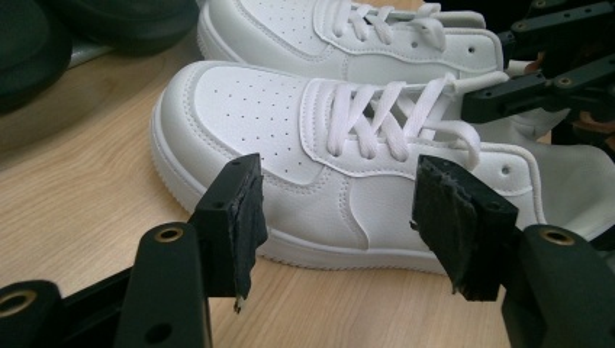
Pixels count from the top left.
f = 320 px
how far is pixel (166,100) from pixel (26,15) in real life
(A) 0.5 inches
(B) 1.9 inches
(C) 3.6 inches
(D) 1.0 inches
-> (C)
What's the distance between pixel (599,61) and pixel (544,245)?
(A) 25.5 inches
(B) 12.9 inches
(C) 6.5 inches
-> (C)
Determine whether pixel (26,15) is positioned at a distance of less than 4 inches from the camera.
(A) No
(B) Yes
-> (A)
What's the z-distance of pixel (599,61) from the camera?
(A) 13.2 inches
(B) 3.2 inches
(C) 26.6 inches
(D) 6.5 inches
-> (D)
Checking: how far is pixel (81,205) from my camera right now?
(A) 6.4 inches
(B) 12.5 inches
-> (A)
how far is pixel (81,205) from pixel (25,74) in real life
(A) 5.4 inches
(B) 2.7 inches
-> (B)
What depth would a depth sensor at the camera report for pixel (166,100)?
(A) 12.7 inches
(B) 26.2 inches
(C) 6.1 inches
(D) 3.0 inches
-> (C)
